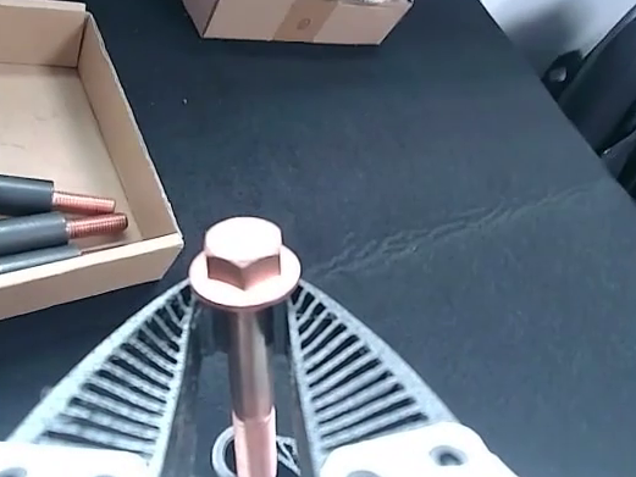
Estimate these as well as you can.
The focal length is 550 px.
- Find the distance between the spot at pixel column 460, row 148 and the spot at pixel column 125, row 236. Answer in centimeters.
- approximately 29.0 cm
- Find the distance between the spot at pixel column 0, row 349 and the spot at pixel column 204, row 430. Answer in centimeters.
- approximately 8.9 cm
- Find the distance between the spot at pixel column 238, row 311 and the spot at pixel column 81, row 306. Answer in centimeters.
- approximately 15.2 cm
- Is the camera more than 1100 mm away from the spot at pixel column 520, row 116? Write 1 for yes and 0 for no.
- 0
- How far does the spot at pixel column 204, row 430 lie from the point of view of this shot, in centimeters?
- approximately 24.2 cm
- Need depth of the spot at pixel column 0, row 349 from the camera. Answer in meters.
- approximately 0.215 m
